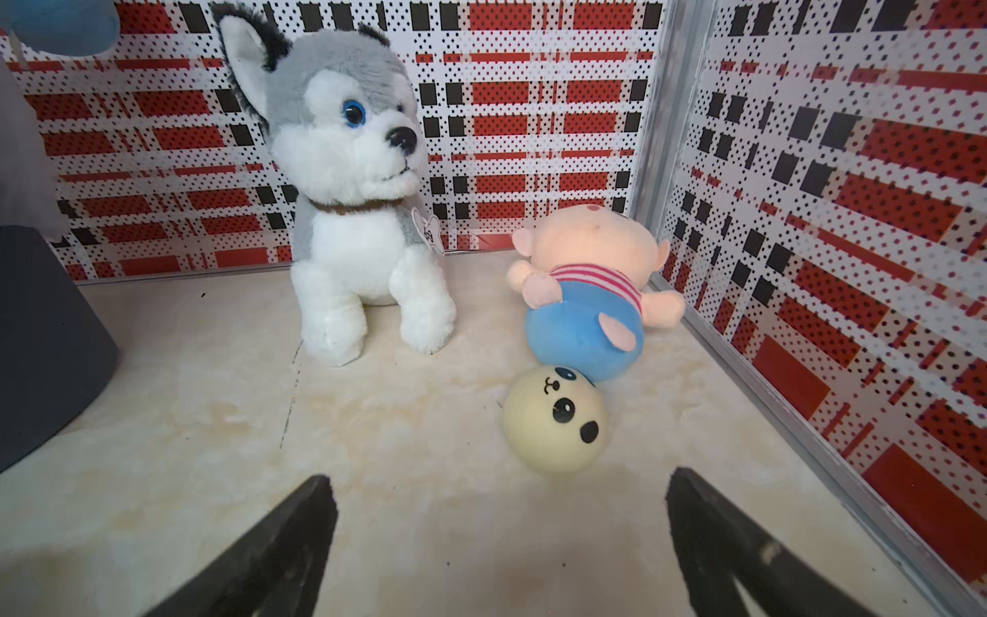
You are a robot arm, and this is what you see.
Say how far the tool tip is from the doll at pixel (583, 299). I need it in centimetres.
approx. 17.3 cm
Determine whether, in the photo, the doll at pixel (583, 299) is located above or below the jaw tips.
above
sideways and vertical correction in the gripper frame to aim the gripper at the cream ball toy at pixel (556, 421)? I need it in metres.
right: 0.035 m, down: 0.066 m
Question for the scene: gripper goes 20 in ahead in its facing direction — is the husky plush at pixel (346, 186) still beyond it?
no
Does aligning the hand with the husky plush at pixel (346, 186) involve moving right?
no
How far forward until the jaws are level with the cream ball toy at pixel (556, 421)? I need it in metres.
approx. 0.096 m
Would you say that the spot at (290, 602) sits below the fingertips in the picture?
yes
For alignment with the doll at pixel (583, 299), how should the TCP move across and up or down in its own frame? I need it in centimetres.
right: 6.0 cm, down: 2.0 cm
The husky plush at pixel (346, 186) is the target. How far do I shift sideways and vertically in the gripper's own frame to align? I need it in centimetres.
left: 10.9 cm, up: 4.8 cm
